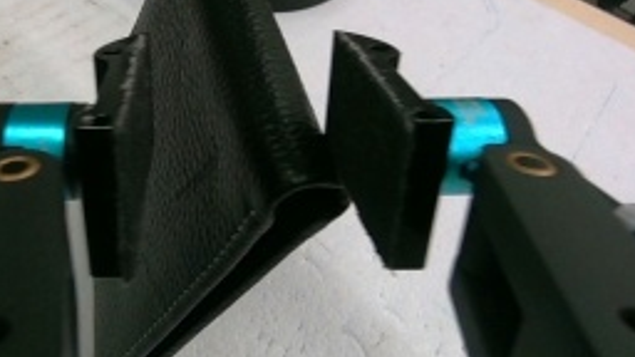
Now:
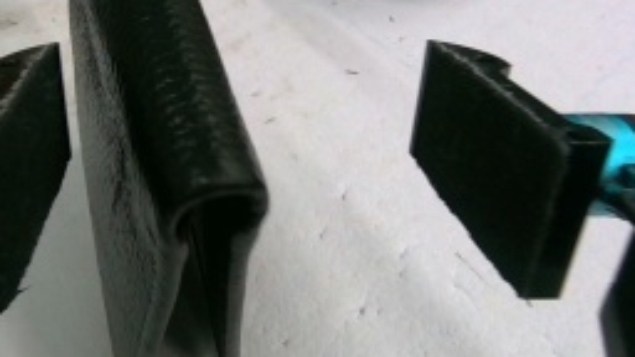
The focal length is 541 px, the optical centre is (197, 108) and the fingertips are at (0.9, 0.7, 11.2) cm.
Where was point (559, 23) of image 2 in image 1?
[409, 29]
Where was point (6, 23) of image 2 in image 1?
out of view
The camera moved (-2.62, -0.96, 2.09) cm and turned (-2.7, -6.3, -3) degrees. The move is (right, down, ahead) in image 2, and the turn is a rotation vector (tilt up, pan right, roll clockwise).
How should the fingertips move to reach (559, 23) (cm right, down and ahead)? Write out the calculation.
Match in image 1: (409, 29)
Lens distortion: small
With the camera's turn undone = (409, 29) rotated by (2.7, 6.3, 3) degrees = (488, 11)
Parallax in x = 488 - 559 = -71 px
Pixels from centre = 488 - 197 = 291 px
Depth = (focal length * move right - pixels from centre * move ahead) / parallax = (541 * (-2.62) - 291 * 2.09) / (-71) = (-1417.42 - 608.19) / (-71) = -2025.61 / (-71) = 28.5 cm
Right of the camera: about 19.2 cm
Down from the camera: about -4.5 cm
Offset = (right, down, depth) - fingertips = (19.2, -4.5, 28.5) - (0.9, 0.7, 11.2) = (18.3, -5.2, 17.3) cm
Would closing now pinch that exact spot? no
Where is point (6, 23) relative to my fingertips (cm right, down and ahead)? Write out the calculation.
Match in image 1: out of view, so can't triangulate
Estimated depth: about 24.8 cm
Right of the camera = (x - centre x) * depth / focal length = (6 - 197) * 24.8 / 541 = -8.8 cm
Down from the camera = (y - centre y) * depth / focal length = (23 - 108) * 24.8 / 541 = -3.9 cm
Offset = (right, down, depth) - fingertips = (-8.8, -3.9, 24.8) - (0.9, 0.7, 11.2) = (-9.7, -4.6, 13.6) cm
Would closing now pinch that exact spot? no
